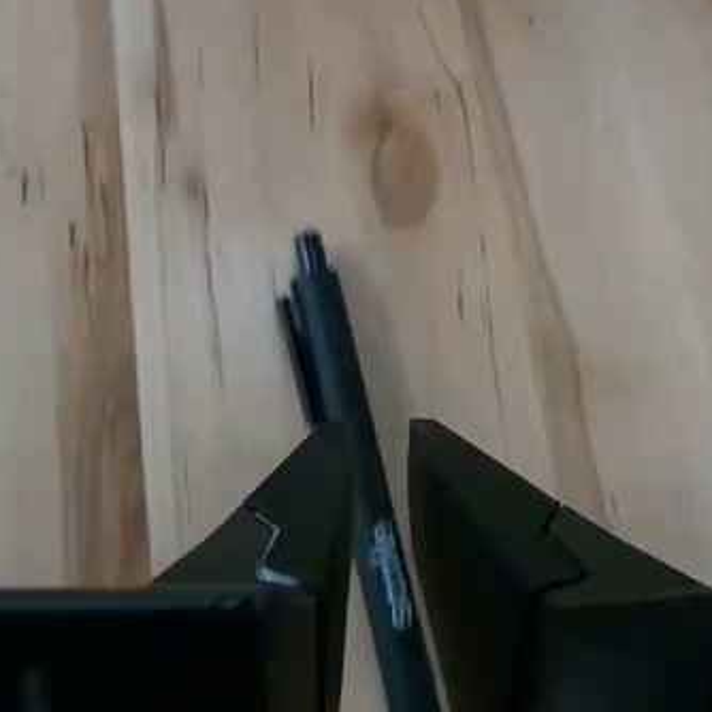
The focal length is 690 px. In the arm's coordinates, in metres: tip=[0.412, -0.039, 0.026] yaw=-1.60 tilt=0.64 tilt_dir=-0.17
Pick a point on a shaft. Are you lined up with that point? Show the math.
Shaft: pixel (369, 519)
Going straight down, the gripper lands at: (360, 473)
Error right in the image ≈ 0.002 m
Error up in the image ≈ -0.009 m
Image right, in the arm's axes = (cos(yaw), sin(yaw)) = (cos(-1.60), sin(-1.60)) = (-0.029, -1.000)
Image up, in the arm's axes = (-sin(yaw), cos(yaw)) = (1.000, -0.029)
Move = error right × image right + error up × image up = 0.002 × (-0.029, -1.000) + (-0.009) × (1.000, -0.029) = (-0.009, -0.002) m
Target = tip + move = (0.412, -0.039) + (-0.009, -0.002) = (0.403, -0.041) m
Length of the move = √((-0.009)² + (-0.002)²) = 0.009 m
Lined up (within 0.02 m)? 0.009 < 0.02, so yes
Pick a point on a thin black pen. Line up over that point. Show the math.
Thin black pen: pixel (335, 350)
Going straight down, the gripper lands at: (360, 473)
Error right in the image ≈ -0.006 m
Error up in the image ≈ 0.026 m
Image right, in the arm's axes = (cos(yaw), sin(yaw)) = (cos(-1.60), sin(-1.60)) = (-0.029, -1.000)
Image up, in the arm's axes = (-sin(yaw), cos(yaw)) = (1.000, -0.029)
Move = error right × image right + error up × image up = -0.006 × (-0.029, -1.000) + 0.026 × (1.000, -0.029) = (0.026, 0.005) m
Target = tip + move = (0.412, -0.039) + (0.026, 0.005) = (0.438, -0.034) m
Length of the move = √(0.026² + 0.005²) = 0.026 m
Lined up already (within 0.02 m)? 0.026 ≥ 0.02, so no
